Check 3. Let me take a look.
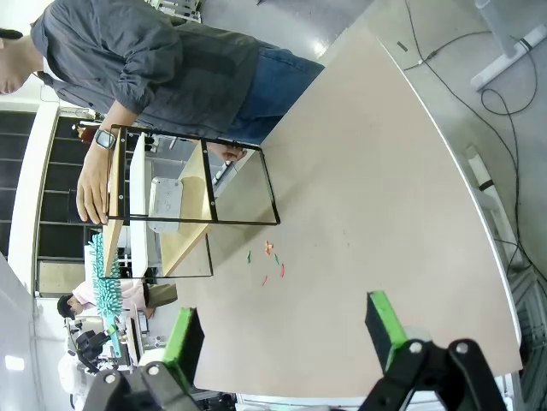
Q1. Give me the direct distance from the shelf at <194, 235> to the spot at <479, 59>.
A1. 130.6 cm

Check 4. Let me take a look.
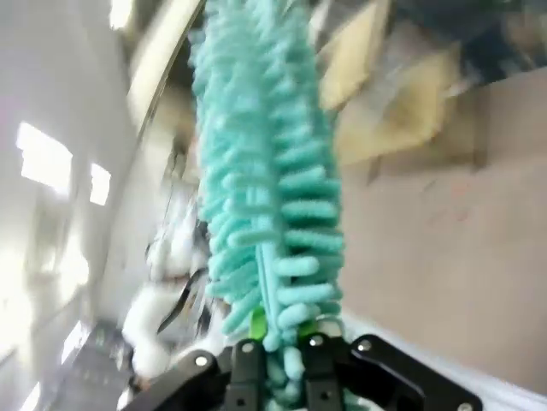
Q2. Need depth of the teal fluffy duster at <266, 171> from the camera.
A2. 12.2 cm

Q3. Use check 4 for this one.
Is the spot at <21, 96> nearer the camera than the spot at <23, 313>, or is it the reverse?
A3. The spot at <21, 96>

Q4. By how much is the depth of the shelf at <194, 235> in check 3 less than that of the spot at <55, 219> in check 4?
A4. 196.7 cm

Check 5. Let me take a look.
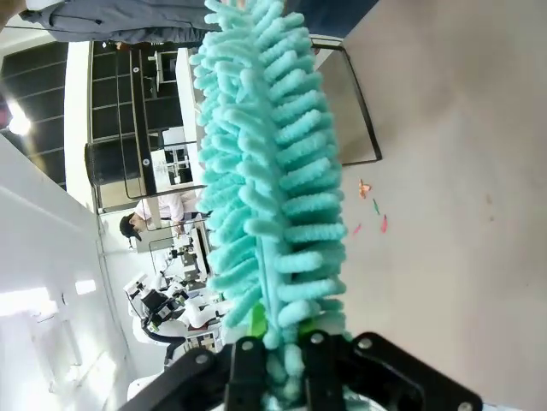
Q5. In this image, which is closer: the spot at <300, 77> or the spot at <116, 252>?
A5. The spot at <300, 77>

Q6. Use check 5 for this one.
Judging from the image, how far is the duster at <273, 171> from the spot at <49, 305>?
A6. 345.5 cm

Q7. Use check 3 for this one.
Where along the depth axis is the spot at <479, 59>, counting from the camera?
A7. 97.9 cm

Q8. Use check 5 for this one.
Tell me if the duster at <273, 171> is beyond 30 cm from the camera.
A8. No

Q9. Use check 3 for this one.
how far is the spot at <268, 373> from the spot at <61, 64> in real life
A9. 93.8 cm

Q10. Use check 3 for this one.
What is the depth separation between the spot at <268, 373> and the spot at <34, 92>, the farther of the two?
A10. 434.0 cm

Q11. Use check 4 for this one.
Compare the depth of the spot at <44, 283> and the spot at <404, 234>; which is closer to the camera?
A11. The spot at <404, 234>

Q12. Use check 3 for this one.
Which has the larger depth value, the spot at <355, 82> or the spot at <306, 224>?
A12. The spot at <306, 224>

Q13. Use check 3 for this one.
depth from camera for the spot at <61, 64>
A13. 58.3 cm

